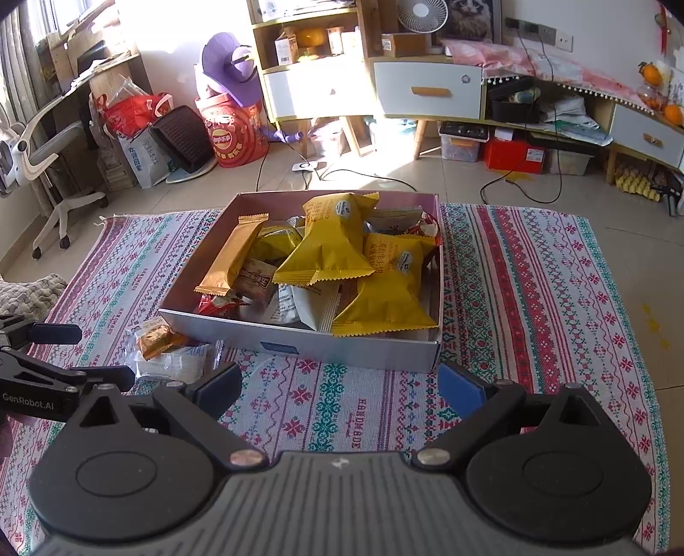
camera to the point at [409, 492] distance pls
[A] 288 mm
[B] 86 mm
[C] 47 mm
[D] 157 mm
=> C
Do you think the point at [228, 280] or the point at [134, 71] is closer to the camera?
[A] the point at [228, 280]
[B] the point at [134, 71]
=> A
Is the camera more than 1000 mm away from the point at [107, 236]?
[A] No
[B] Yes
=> A
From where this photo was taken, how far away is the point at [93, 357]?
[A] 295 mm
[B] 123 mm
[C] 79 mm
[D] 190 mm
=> A
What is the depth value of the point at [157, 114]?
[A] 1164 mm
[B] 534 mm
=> A
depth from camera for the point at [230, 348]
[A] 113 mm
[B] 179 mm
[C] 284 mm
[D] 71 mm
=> C
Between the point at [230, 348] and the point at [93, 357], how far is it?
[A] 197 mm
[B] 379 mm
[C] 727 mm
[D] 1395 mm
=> A
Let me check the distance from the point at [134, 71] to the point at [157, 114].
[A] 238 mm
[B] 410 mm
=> B
